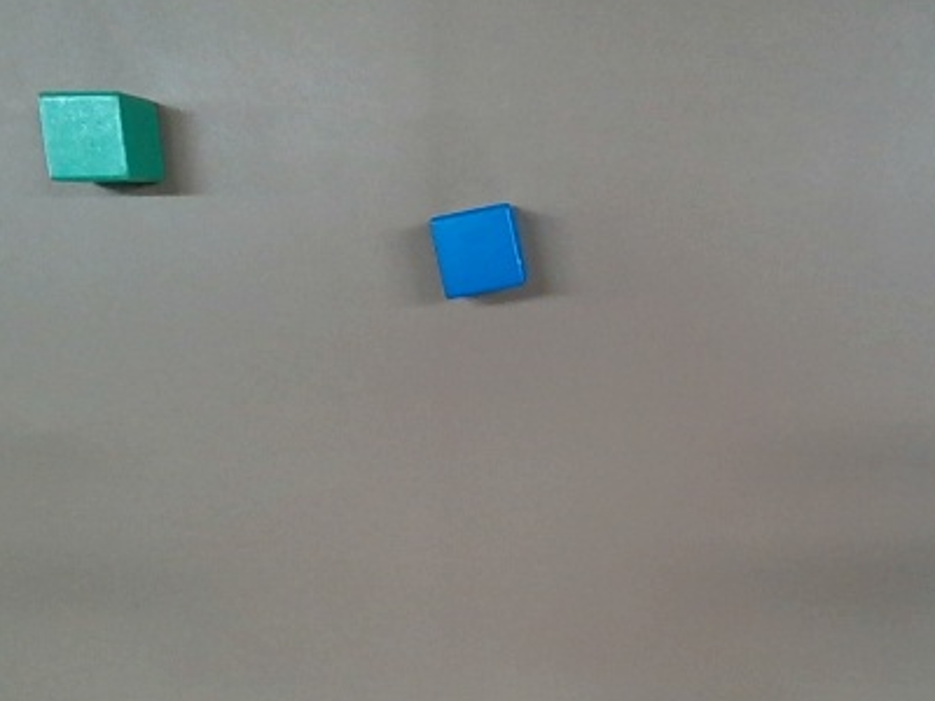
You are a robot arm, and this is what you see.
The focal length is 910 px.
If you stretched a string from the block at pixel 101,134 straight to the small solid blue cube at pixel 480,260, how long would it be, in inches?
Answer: Roughly 9.2 inches.
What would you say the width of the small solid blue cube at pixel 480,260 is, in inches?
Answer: 2.0 inches
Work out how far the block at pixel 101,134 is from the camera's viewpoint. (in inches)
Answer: 20.7 inches.
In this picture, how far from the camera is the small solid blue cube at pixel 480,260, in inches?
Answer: That's 21.7 inches.
